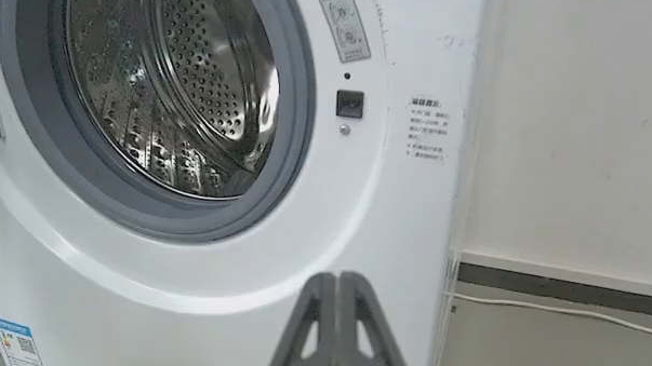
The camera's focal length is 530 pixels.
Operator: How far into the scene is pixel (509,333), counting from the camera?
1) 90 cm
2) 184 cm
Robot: 1
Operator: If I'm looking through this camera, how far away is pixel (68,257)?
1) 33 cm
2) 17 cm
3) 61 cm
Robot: 3
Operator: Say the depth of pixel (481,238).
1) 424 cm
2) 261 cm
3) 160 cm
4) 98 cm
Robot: 4
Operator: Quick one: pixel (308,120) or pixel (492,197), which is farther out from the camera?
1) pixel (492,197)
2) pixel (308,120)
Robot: 1
